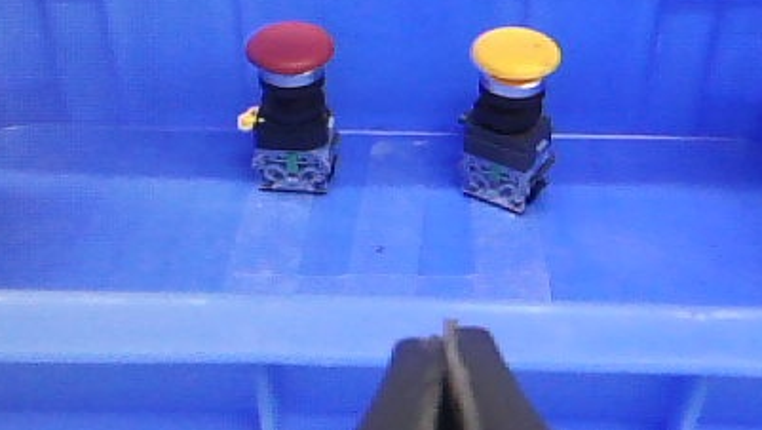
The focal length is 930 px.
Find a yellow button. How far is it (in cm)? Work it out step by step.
Position in the image: (515, 56)
Edges: (472, 56), (559, 56)
Apparent size = 559 - 472 = 87 px
Physical size ≈ 3.6 cm
Distance = focal length * physical size / apparent size = 930 * 3.6 / 87 = 38.5 cm
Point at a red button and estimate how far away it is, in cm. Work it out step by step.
Position in the image: (291, 46)
Edges: (246, 48), (333, 48)
Apparent size = 333 - 246 = 87 px
Physical size ≈ 3.7 cm
Distance = focal length * physical size / apparent size = 930 * 3.7 / 87 = 39.6 cm
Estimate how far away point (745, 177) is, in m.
0.431
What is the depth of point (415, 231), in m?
0.402
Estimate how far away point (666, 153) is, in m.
0.448
